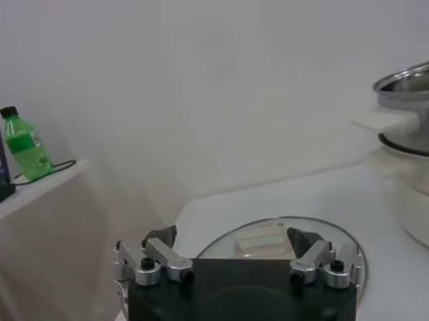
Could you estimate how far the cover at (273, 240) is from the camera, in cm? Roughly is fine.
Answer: approx. 42 cm
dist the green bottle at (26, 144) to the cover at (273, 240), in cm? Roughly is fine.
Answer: approx. 57 cm
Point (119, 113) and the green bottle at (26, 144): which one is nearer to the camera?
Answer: the green bottle at (26, 144)
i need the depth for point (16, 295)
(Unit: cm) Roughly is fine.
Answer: approx. 115 cm
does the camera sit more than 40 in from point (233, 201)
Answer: no
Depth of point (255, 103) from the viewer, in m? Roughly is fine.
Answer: approx. 0.70 m
